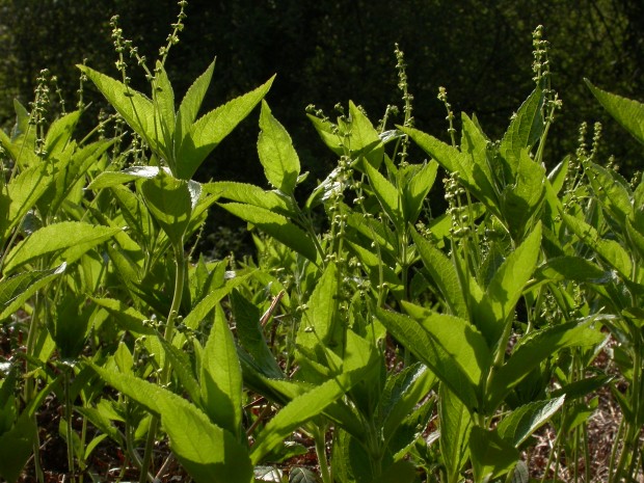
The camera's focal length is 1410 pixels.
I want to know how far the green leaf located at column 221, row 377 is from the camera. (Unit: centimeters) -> 60.9 centimetres
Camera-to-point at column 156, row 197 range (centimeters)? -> 68.1 centimetres
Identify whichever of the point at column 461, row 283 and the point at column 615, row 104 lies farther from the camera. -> the point at column 615, row 104
